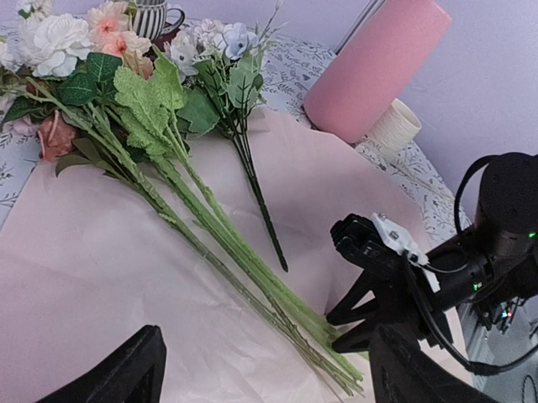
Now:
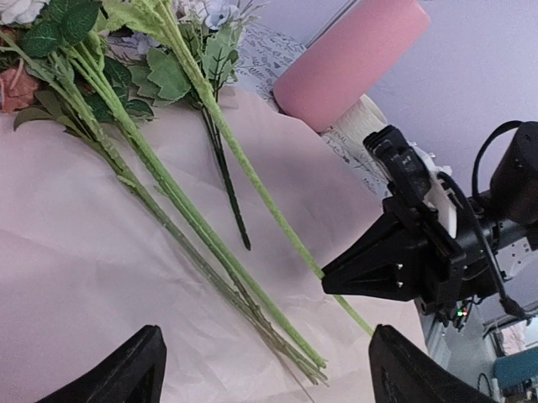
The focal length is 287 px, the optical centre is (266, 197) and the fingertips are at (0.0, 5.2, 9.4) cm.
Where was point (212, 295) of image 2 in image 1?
[252, 317]
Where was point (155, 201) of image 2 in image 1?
[194, 235]
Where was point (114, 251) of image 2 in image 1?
[159, 282]
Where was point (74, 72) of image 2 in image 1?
[109, 119]
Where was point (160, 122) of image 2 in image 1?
[193, 156]
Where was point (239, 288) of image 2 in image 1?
[277, 309]
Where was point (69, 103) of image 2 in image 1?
[107, 149]
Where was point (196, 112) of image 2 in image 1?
[227, 141]
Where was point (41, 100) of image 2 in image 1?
[79, 147]
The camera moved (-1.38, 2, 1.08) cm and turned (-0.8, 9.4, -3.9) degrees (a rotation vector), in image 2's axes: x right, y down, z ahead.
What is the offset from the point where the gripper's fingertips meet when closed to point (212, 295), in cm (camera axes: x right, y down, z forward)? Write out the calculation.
In image 1: (252, 317)
Lens distortion: too large to triangulate
Depth by eye ≈ 21.6 cm
Right of the camera ≈ -4.3 cm
Down from the camera ≈ 7.7 cm
From the fingertips = (right, down, depth) − fingertips = (-4.3, 7.7, 21.6) − (0.0, 5.2, 9.4) = (-4.3, 2.5, 12.2) cm
Between the fingers? no
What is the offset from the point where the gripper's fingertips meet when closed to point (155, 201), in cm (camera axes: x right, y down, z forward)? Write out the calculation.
In image 1: (194, 235)
Lens distortion: small
Without the rotation = (194, 235) rotated by (0.8, -9.4, 3.9) degrees = (139, 226)
Disparity in y = 226 − 201 = 25 px
Pixels from centre = 226 − 197 = 29 px
Depth = (focal length × move down − pixels from centre × move ahead) / disparity = (287 × 2 − 29 × 1.08) / 25 = (574 − 31.32) / 25 = 542.68 / 25 = 21.7 cm
Right of the camera ≈ -8.9 cm
Down from the camera ≈ 0.3 cm
From the fingertips = (right, down, depth) − fingertips = (-8.9, 0.3, 21.7) − (0.0, 5.2, 9.4) = (-8.9, -4.9, 12.3) cm
Between the fingers? no
